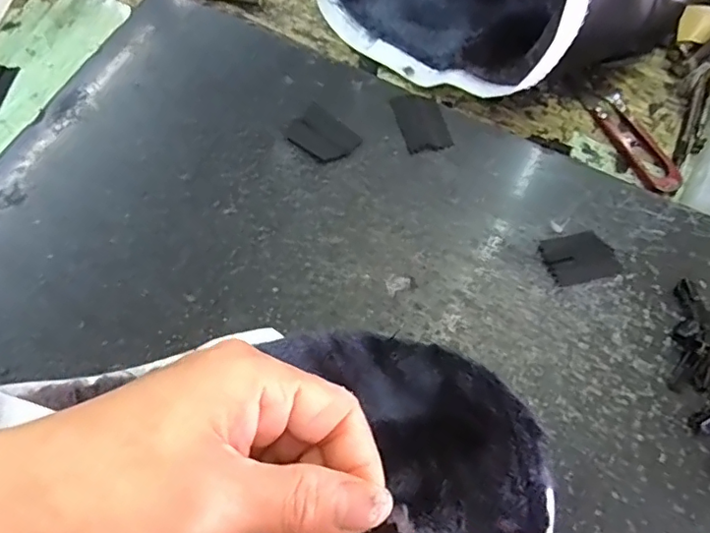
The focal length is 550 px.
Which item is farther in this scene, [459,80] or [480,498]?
[459,80]

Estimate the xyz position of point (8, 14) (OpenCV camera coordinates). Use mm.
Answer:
(-263, -191, 415)

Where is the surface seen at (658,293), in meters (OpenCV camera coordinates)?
(0.165, 0.015, 0.299)

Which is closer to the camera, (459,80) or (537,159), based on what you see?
(537,159)

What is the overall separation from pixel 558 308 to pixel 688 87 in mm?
205

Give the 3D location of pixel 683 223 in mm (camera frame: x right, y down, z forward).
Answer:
(188, -24, 314)

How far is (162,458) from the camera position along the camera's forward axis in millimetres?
141

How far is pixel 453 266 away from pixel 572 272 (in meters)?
0.065

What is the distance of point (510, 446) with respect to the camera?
238 mm

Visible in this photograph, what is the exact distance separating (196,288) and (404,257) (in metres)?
0.118

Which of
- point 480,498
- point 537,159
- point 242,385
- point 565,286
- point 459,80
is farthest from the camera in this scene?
point 459,80

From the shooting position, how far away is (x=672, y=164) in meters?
0.357

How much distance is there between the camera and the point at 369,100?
0.349m

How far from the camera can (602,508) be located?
25.6 cm

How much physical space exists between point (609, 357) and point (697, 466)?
0.206 ft

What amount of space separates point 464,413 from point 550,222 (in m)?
0.128

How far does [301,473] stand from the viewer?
0.156m

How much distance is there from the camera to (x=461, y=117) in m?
0.344

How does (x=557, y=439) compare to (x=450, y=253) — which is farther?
(x=450, y=253)

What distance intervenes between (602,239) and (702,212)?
66mm

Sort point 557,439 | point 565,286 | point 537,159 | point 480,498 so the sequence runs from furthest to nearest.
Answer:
point 537,159
point 565,286
point 557,439
point 480,498

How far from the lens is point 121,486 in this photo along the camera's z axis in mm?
135

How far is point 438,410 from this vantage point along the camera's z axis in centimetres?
25.2
